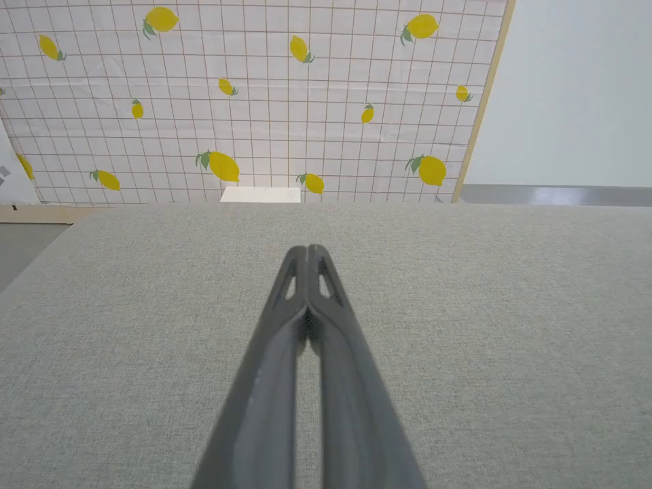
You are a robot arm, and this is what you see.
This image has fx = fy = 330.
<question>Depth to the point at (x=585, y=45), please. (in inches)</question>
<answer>About 38.2 in.</answer>
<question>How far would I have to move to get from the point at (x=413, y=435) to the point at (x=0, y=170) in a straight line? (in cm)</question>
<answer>The distance is about 124.4 cm.</answer>
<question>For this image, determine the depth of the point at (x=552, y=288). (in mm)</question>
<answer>About 332 mm from the camera.</answer>
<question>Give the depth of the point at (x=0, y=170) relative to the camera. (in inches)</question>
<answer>Roughly 33.8 in from the viewpoint.</answer>
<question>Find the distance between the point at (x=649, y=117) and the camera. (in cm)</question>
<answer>111.3 cm from the camera.</answer>
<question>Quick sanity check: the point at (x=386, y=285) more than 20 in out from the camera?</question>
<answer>No.</answer>
